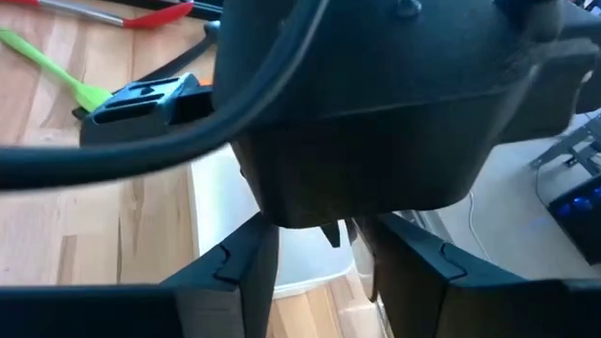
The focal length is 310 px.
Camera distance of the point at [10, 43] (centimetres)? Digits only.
37.6

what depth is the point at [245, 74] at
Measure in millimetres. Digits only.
52

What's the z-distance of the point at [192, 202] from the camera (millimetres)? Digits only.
342

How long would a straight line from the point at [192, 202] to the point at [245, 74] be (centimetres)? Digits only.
31.4

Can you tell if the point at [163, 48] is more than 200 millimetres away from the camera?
Yes

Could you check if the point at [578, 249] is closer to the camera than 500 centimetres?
Yes

